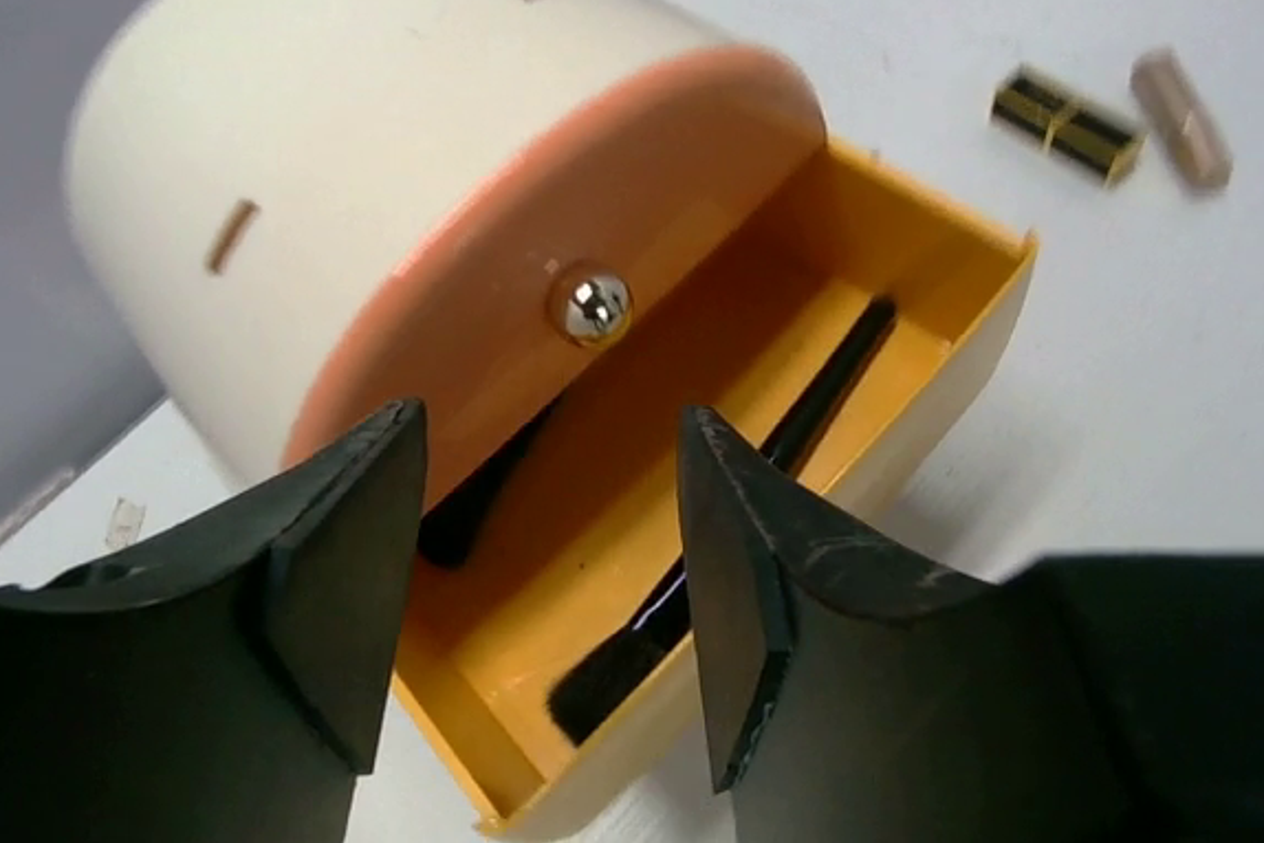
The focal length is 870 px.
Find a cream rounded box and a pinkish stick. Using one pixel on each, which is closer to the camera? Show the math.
Cream rounded box: pixel (331, 119), depth ≈ 22.4 cm
Pinkish stick: pixel (1179, 119), depth ≈ 43.2 cm
Depths: 22.4 < 43.2
Closer to the camera: cream rounded box
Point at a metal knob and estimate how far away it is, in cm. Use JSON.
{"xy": [589, 307], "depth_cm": 22.3}
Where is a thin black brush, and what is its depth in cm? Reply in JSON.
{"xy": [804, 406], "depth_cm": 29.5}
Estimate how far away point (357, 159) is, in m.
0.21
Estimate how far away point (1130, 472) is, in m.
0.37
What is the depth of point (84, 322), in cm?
48.3
